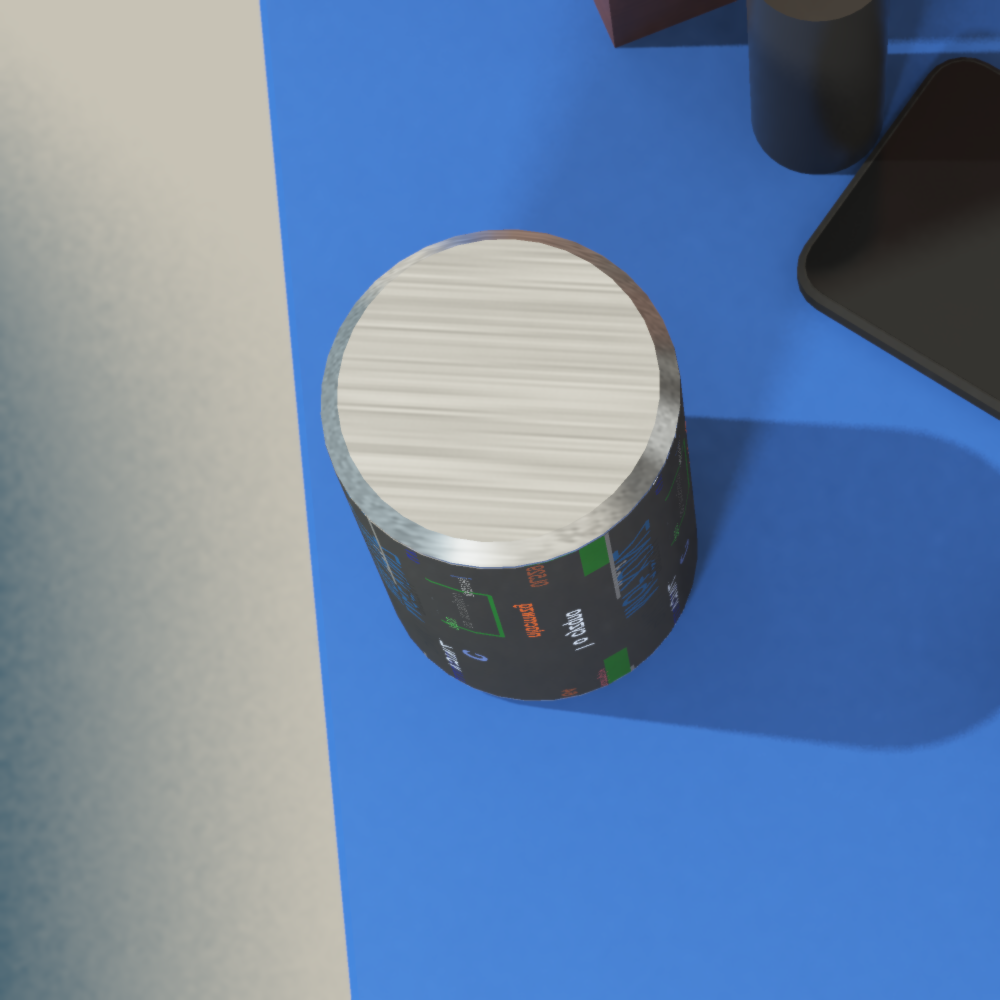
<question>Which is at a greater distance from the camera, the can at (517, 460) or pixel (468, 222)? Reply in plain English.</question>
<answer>Pixel (468, 222).</answer>
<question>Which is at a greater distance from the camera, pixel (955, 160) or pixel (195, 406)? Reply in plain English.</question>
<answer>Pixel (195, 406).</answer>
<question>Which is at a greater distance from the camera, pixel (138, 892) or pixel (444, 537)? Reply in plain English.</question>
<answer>Pixel (138, 892).</answer>
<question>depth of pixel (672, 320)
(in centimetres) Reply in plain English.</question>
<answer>I'd estimate 74.7 cm.</answer>
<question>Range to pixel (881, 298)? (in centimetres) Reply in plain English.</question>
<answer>About 73.5 cm from the camera.</answer>
